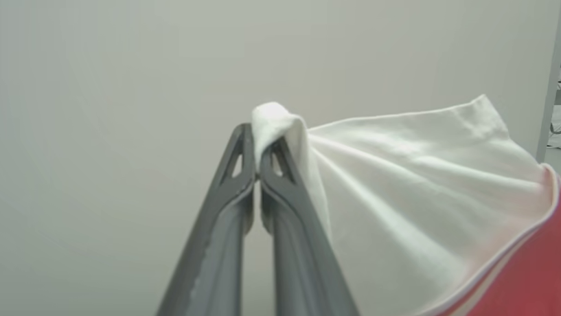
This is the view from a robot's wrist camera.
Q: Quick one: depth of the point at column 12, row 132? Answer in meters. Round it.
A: about 0.50 meters
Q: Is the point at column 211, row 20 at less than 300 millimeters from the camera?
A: no
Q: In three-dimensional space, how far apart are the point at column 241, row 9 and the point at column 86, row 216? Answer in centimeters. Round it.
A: about 45 centimeters
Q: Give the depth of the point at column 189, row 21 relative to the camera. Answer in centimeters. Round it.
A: about 52 centimeters
